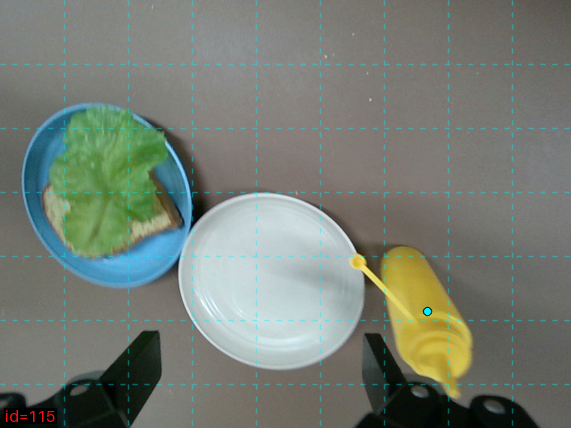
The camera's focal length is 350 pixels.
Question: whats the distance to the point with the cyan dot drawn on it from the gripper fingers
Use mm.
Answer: 125 mm

